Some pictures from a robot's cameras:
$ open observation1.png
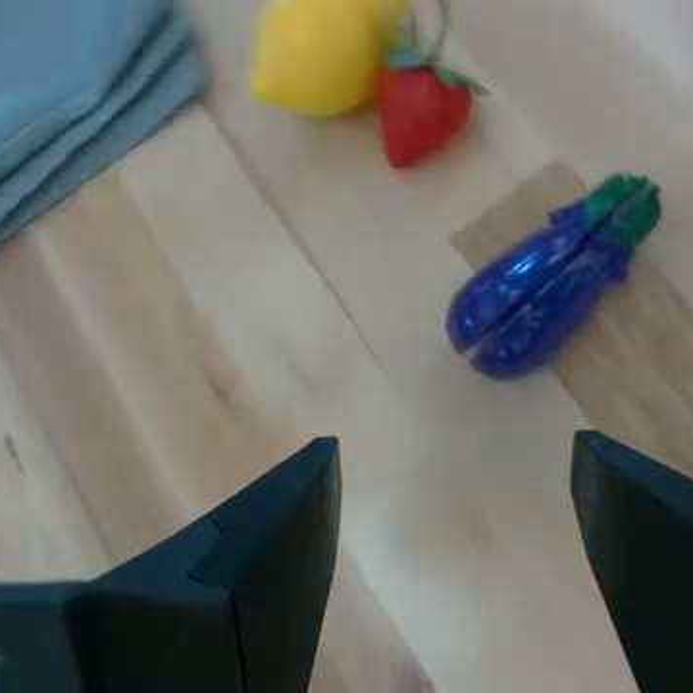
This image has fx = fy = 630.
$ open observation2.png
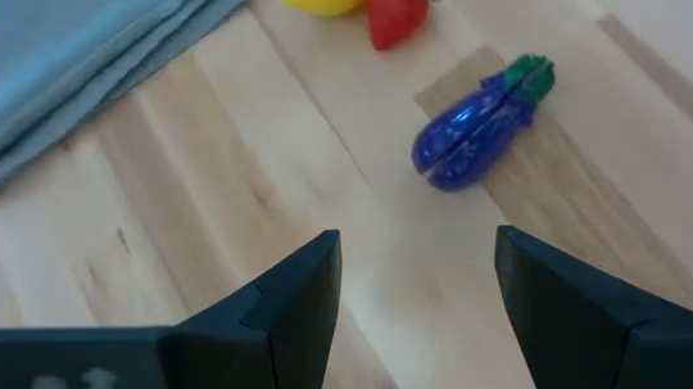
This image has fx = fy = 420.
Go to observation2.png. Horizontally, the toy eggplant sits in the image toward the right.
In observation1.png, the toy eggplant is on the right.
